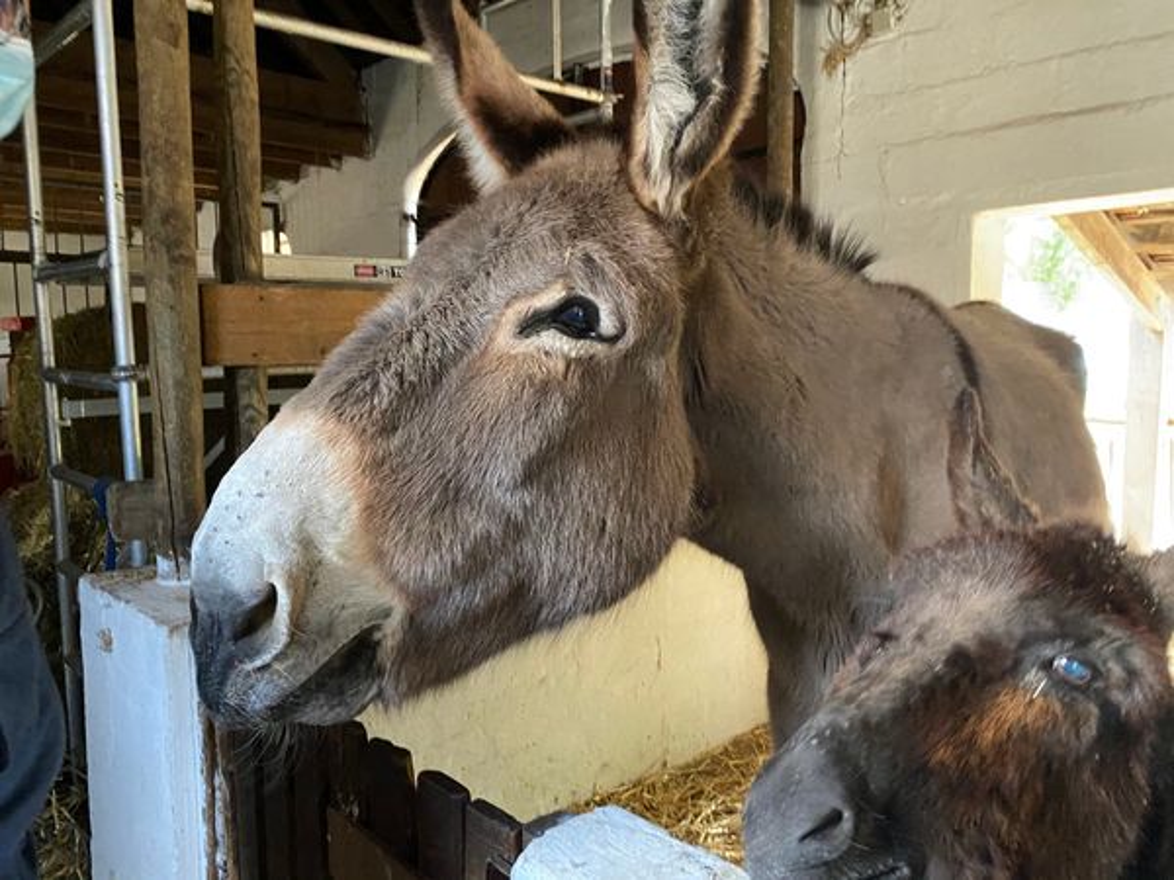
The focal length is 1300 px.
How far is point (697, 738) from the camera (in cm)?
508.3
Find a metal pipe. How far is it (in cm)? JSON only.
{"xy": [51, 442], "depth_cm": 376.6}
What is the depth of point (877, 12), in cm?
468.8
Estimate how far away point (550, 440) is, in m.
2.43
